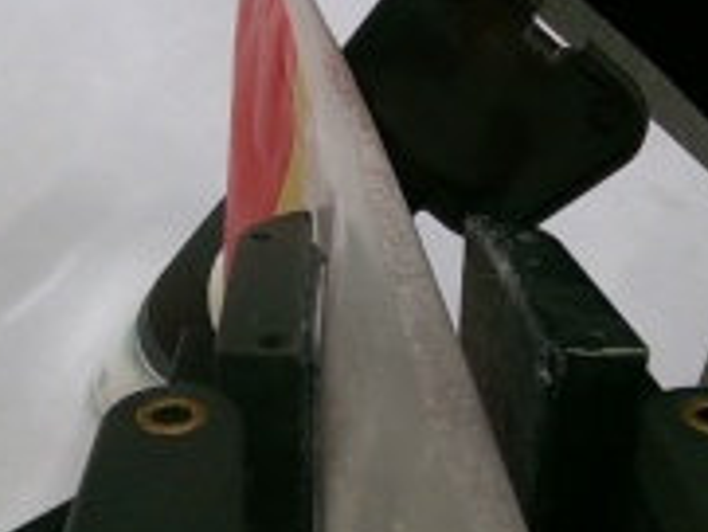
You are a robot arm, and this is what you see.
How far away does the bag at <397, 451> sit from the point where this was shot? I need it in cm. No need to be exact. Reply in plain English.
Answer: The bag at <397, 451> sits 8 cm from the camera.
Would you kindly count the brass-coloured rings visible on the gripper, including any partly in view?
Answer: There are two brass-coloured rings visible, one on each side.
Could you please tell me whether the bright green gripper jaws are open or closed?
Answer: The gripper jaws are open, but they are black rather than bright green.
Between the spot at pixel <154, 29> and the spot at pixel <545, 189>, which is at greater depth? Reply in plain English.
Answer: As for the spot at pixel <154, 29> and the spot at pixel <545, 189>, the farther away is the spot at pixel <154, 29>.
Tell me: the spot at pixel <549, 443> or the spot at pixel <506, 91>, which is nearer the camera? Reply in plain English.
Answer: The nearer to the camera, of the spot at pixel <549, 443> and the spot at pixel <506, 91>, is the spot at pixel <549, 443>.
I'd like to know the distance between the bag at <397, 451> and the spot at pixel <545, 189>. I need it in cm. No need to be exact. Reply in plain English.
Answer: From the bag at <397, 451> to the spot at pixel <545, 189> it is 16 cm.
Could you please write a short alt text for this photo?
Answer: A translucent, bag-like item with red and yellow areas sits between the black jaws of a gripper, above a pale surface.
